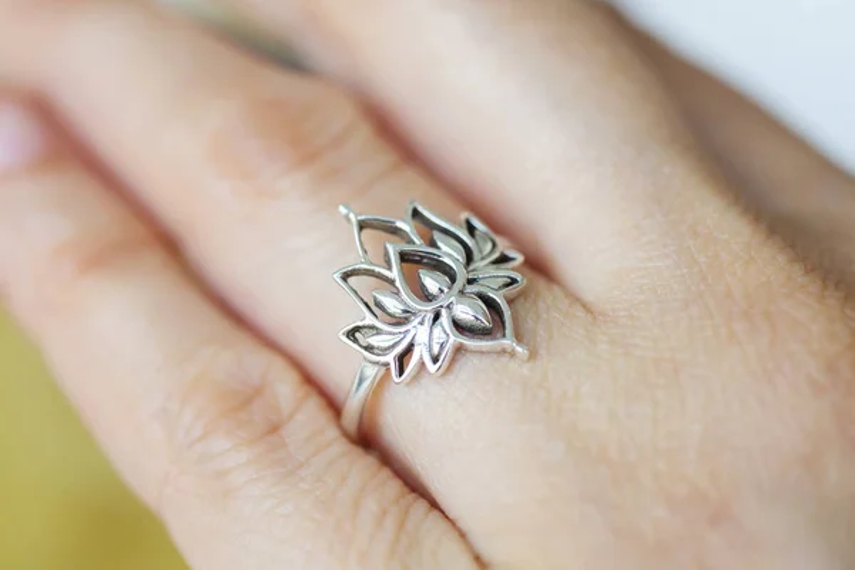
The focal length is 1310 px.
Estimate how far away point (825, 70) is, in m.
0.123
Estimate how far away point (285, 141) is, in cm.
11.8
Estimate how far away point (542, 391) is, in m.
0.102
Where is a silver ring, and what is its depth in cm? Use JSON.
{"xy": [426, 299], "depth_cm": 10.4}
